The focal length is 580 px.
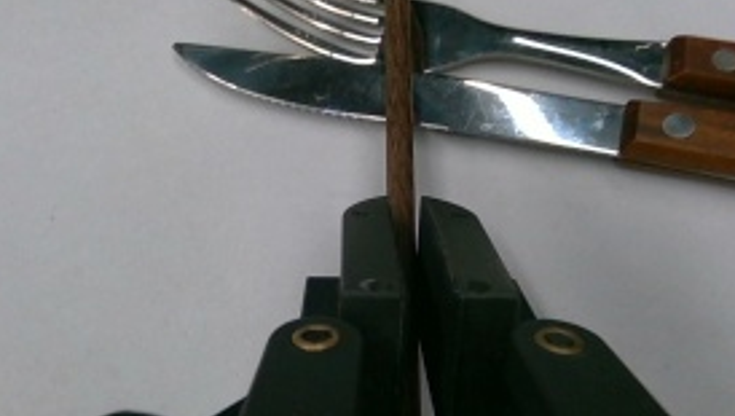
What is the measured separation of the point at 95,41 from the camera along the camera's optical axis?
0.15m

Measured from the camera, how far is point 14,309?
0.12m

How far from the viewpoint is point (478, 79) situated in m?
0.14

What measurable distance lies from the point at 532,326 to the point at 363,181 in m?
0.06

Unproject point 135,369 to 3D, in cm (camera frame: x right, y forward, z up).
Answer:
(-4.7, 11.5, -3.2)

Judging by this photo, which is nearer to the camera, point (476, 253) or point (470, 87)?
point (476, 253)

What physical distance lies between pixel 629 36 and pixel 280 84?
0.274ft

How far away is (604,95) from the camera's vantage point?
133 mm

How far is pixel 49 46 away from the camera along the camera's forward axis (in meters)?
0.15

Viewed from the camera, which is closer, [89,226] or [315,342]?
[315,342]

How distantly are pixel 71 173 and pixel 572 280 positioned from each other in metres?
0.12

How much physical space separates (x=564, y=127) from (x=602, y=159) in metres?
0.01

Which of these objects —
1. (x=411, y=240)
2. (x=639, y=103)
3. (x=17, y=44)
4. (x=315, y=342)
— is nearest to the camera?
(x=315, y=342)

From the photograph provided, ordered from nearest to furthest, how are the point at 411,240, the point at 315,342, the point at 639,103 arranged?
1. the point at 315,342
2. the point at 411,240
3. the point at 639,103

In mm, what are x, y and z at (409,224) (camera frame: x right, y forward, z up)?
(7, 104, -3)

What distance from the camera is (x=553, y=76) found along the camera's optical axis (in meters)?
0.14

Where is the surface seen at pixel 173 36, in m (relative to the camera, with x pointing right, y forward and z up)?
(-0.051, 0.149, 0.045)

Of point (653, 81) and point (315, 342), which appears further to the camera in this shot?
point (653, 81)

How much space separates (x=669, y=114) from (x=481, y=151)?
0.04 meters

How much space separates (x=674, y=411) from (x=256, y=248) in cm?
8.6

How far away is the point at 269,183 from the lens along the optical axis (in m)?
0.13

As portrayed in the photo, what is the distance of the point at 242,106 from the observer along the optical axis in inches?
5.47

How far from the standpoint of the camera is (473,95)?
0.428ft
